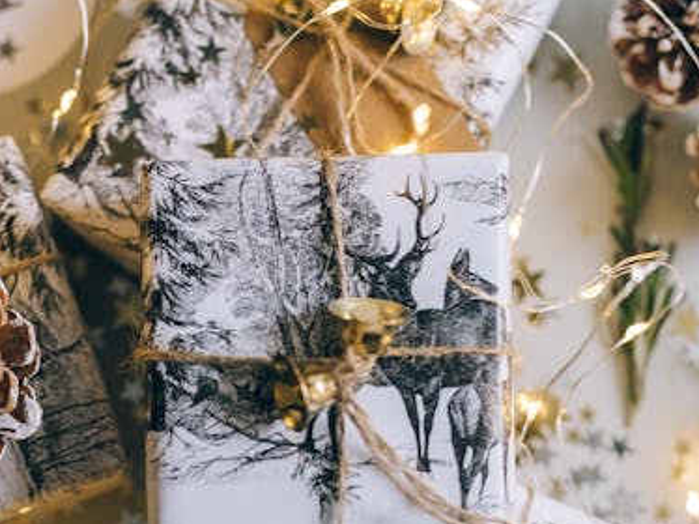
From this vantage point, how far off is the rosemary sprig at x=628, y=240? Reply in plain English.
The distance from the camera to the rosemary sprig at x=628, y=240 is 0.70m.
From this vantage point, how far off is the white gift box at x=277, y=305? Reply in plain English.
The distance from the camera to the white gift box at x=277, y=305 is 0.60m.
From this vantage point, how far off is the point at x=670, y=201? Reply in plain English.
The distance from the camera to the point at x=670, y=201 is 0.71m.
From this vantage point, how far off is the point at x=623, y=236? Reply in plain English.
The distance from the camera to the point at x=623, y=236 is 0.70m.
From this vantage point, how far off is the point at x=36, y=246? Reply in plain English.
The distance from the camera to the point at x=36, y=246 is 0.64m.
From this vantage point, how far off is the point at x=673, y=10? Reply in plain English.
The distance from the camera to the point at x=673, y=10 is 0.67m.
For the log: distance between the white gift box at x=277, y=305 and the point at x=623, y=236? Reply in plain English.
A straight line from the white gift box at x=277, y=305 to the point at x=623, y=236 would be 0.17m long.
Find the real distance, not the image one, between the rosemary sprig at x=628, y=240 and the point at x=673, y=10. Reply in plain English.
The 3D distance between the rosemary sprig at x=628, y=240 and the point at x=673, y=10 comes to 0.08m.
